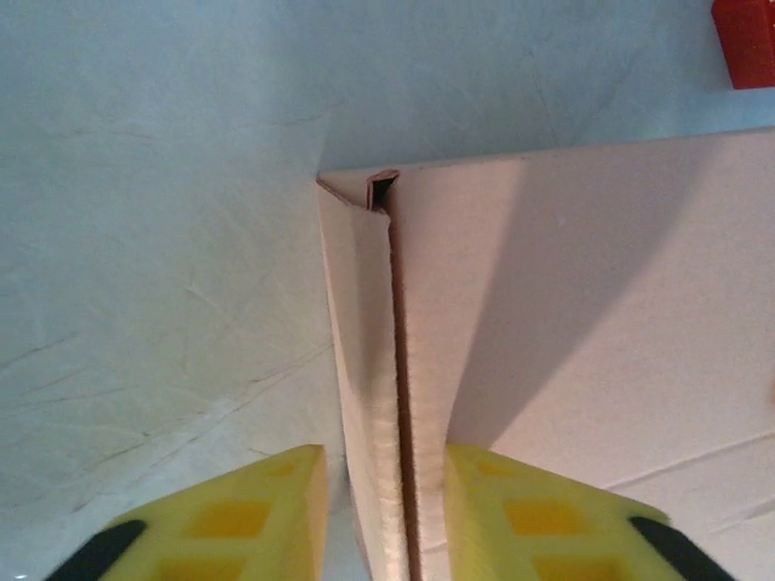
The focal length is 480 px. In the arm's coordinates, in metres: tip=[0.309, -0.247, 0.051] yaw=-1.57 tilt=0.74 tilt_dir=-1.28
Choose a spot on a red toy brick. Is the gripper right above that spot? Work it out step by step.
Red toy brick: pixel (744, 21)
Spot straight below the gripper: (295, 409)
Error right in the picture ≈ 0.227 m
Error up in the picture ≈ 0.120 m
Picture right, in the arm's axes = (cos(yaw), sin(yaw)) = (cos(-1.57), sin(-1.57)) = (0.001, -1.000)
Picture up, in the arm's axes = (-sin(yaw), cos(yaw)) = (1.000, 0.001)
Move = error right · picture right + error up · picture up = 0.227 · (0.001, -1.000) + 0.120 · (1.000, 0.001) = (0.120, -0.227) m
Goal = tip + move = (0.309, -0.247) + (0.120, -0.227) = (0.429, -0.474) m
Length of the move = √(0.120² + (-0.227)²) = 0.257 m
Lined up (within 0.02 m)? 0.257 ≥ 0.02, so no
